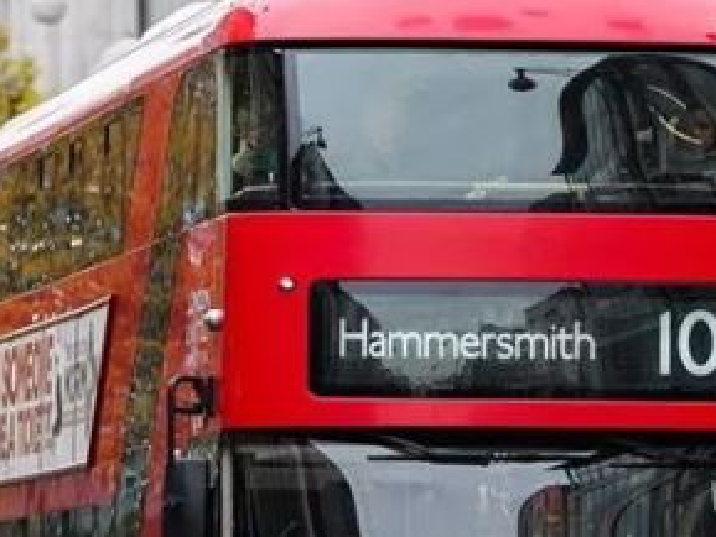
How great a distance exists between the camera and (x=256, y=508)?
20.0 meters

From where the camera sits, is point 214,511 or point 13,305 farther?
point 13,305

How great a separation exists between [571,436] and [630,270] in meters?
0.67

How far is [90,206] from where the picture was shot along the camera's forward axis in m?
23.7

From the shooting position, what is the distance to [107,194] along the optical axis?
23.3 meters

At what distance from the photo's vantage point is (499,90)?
20.2 m

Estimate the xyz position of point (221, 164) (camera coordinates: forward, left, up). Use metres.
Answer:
(20.50, 0.52, 0.40)

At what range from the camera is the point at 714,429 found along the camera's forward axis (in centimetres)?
1997

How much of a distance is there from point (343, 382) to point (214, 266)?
79 centimetres

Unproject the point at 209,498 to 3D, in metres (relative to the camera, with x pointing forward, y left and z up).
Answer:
(20.18, 0.56, -0.87)

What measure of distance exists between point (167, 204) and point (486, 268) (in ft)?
7.16

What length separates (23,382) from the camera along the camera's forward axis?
82.4ft

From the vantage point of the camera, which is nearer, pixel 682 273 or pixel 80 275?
pixel 682 273

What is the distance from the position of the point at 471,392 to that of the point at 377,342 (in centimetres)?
41

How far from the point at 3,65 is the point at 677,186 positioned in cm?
5647

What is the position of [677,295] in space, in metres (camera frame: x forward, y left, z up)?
(20.08, -1.21, -0.10)

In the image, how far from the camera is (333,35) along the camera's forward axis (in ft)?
66.8

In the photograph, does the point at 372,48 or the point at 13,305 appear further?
the point at 13,305

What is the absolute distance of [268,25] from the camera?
20469 millimetres

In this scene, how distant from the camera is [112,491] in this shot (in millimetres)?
22661

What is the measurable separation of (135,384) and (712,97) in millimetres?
3057
